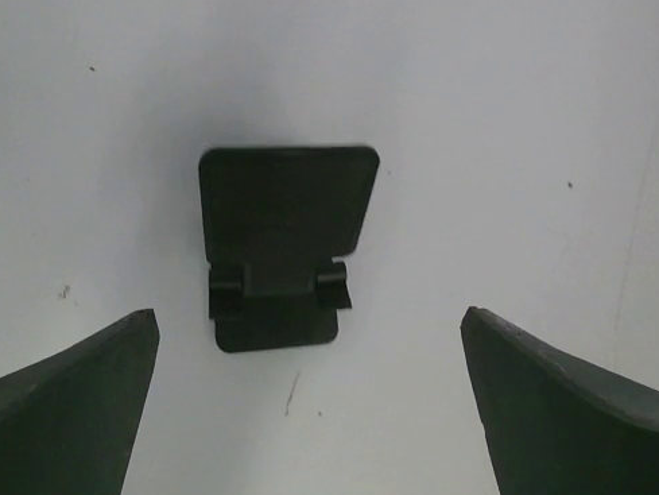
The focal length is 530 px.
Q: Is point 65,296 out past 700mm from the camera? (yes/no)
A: no
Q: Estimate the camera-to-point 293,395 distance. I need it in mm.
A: ~301mm
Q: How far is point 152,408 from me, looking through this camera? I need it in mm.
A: ~286mm
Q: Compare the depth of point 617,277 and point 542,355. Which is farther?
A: point 617,277
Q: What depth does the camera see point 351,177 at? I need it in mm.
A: ~199mm
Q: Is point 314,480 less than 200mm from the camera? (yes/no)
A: no
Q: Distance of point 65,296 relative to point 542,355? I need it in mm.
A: ~260mm
